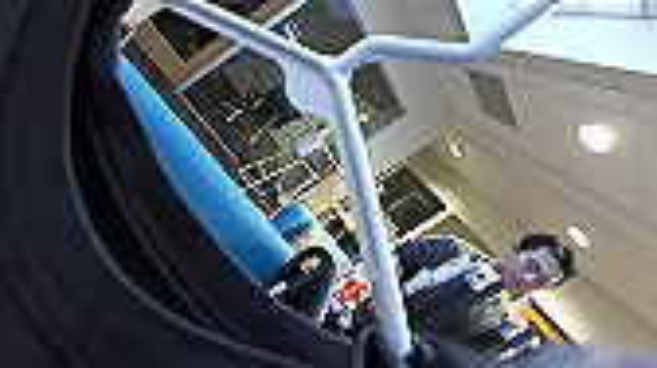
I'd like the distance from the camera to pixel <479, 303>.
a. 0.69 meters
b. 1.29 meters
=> b
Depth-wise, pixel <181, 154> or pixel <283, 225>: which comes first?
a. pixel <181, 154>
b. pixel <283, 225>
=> a
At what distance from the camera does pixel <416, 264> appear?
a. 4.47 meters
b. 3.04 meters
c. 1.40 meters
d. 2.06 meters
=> c
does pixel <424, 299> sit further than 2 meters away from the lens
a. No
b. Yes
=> a
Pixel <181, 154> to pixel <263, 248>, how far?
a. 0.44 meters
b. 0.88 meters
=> a
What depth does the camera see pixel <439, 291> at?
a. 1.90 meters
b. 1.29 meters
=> b
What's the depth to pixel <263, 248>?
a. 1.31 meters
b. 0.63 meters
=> a
